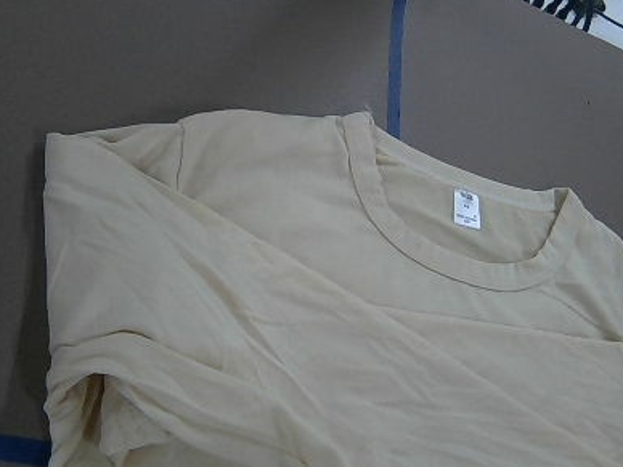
the spot at pixel x=583, y=194 camera range - 55 cm.
range the spot at pixel x=243, y=47 to the spot at pixel x=77, y=337 - 21 cm.
the spot at pixel x=243, y=315 or the spot at pixel x=411, y=137 farther away - The spot at pixel x=411, y=137.
the spot at pixel x=243, y=47 camera range - 45 cm.
